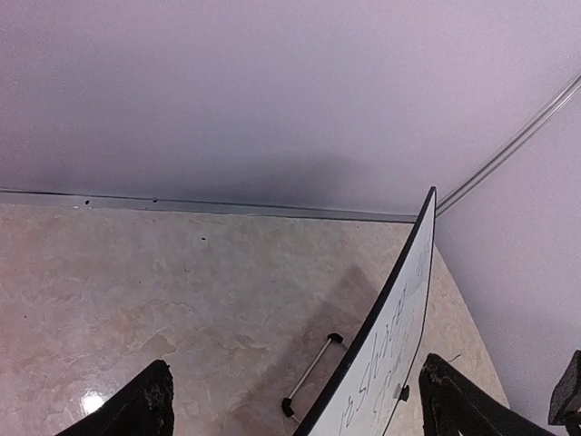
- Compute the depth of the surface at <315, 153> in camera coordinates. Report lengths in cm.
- I'd estimate 50.9 centimeters.
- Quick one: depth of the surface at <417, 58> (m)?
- 0.395 meters from the camera.
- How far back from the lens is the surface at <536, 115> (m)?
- Maybe 0.648 meters.
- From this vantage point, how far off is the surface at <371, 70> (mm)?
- About 393 millimeters.
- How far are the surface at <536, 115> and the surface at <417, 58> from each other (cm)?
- Approximately 53.9 centimeters.
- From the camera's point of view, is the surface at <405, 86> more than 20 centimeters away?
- Yes
